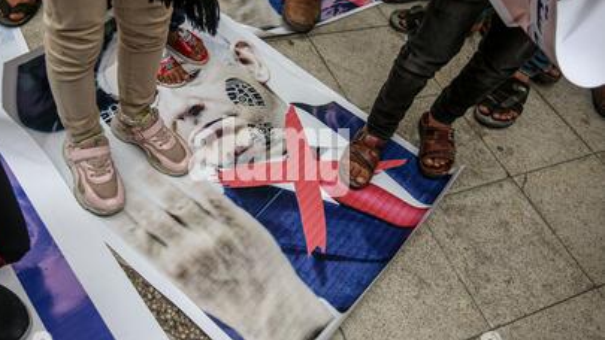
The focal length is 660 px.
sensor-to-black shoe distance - 1.5 m
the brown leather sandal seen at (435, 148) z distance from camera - 2.0 m
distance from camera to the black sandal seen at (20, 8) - 2.0 m
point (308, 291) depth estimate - 1.7 m
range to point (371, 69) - 2.3 m
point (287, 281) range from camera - 1.7 m
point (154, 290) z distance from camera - 1.7 m
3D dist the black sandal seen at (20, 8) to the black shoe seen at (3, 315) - 1.0 m
